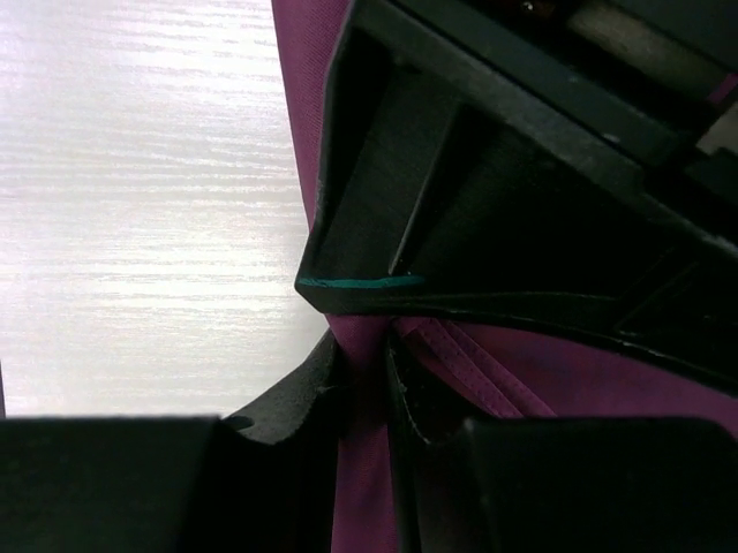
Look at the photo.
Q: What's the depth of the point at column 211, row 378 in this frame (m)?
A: 0.157 metres
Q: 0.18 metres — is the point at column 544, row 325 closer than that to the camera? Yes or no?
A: yes
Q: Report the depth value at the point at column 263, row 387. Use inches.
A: 6.2 inches
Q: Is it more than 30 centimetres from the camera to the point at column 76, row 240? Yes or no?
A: no
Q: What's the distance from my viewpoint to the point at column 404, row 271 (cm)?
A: 9.7 centimetres
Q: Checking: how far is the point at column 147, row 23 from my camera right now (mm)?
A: 136 millimetres
